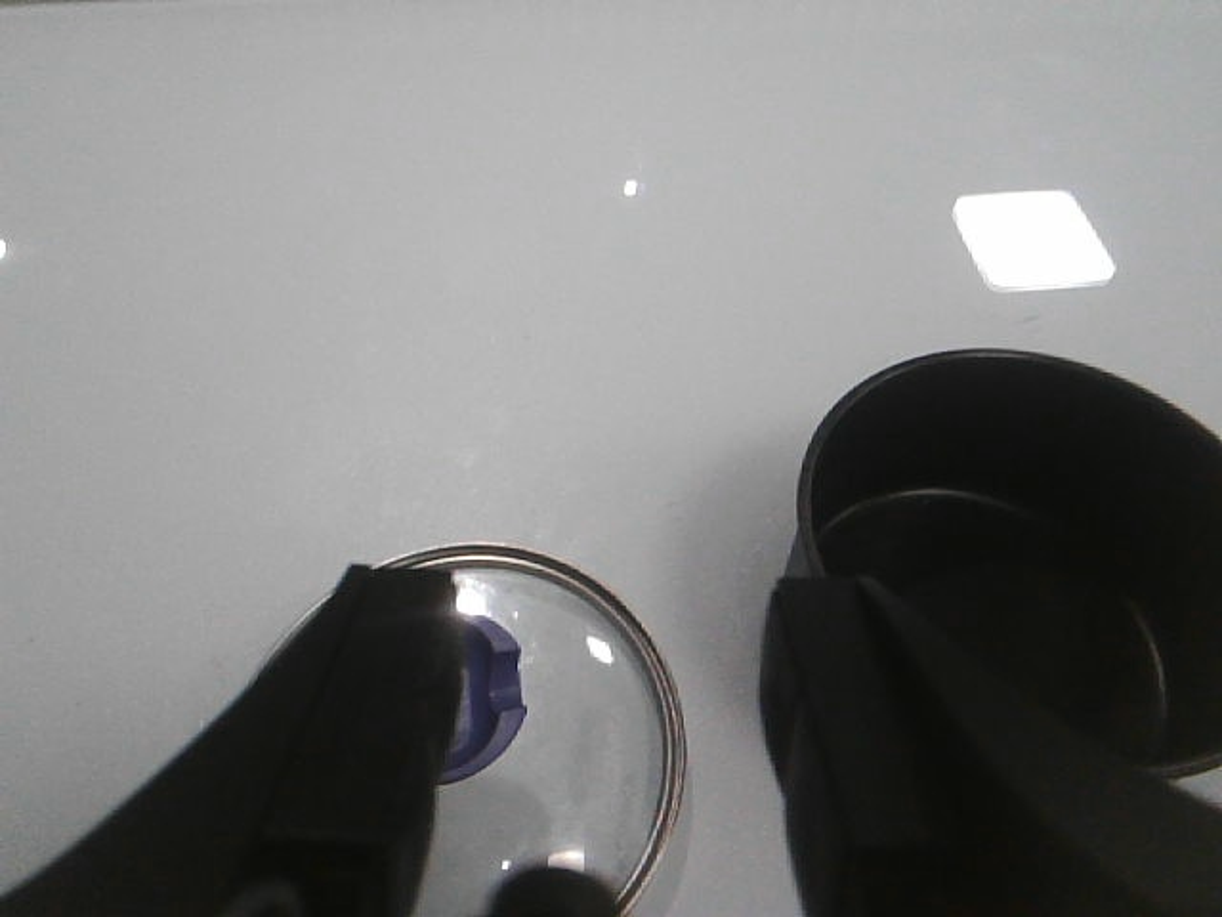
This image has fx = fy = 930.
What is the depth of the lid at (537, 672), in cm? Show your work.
True size ≈ 12.5 cm
Endpoints: (528, 553), (552, 863)
Apparent size = √((552 − 528)² + (863 − 553)²) = 311 px
Depth = focal length × true size ÷ apparent size = 930 × 12.5 ÷ 311 = 37.4 cm
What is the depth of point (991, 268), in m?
0.547
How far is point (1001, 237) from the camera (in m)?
0.565
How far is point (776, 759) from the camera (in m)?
0.106
